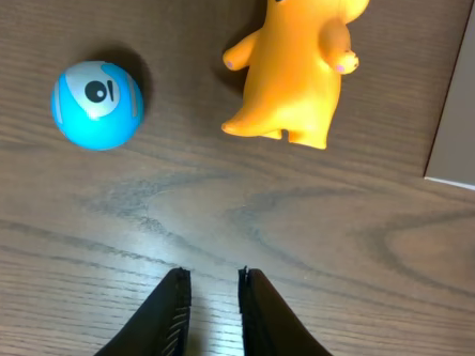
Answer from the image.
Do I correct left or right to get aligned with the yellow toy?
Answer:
Right.
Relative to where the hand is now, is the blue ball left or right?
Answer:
Left.
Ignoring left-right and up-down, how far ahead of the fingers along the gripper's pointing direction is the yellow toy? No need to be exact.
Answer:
6 in.
